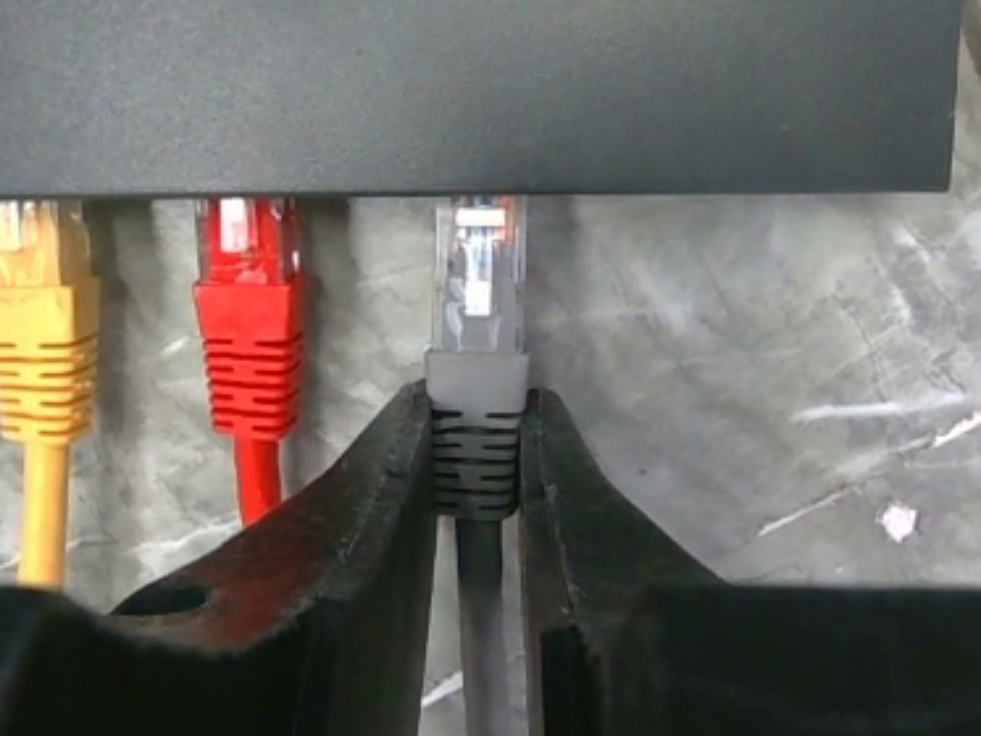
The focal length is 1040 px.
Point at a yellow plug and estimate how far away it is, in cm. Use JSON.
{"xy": [40, 303], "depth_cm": 13.5}
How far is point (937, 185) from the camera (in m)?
0.119
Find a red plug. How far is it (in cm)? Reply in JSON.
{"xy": [251, 290], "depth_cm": 13.3}
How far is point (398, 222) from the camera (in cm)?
14.8
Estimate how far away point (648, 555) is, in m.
0.086
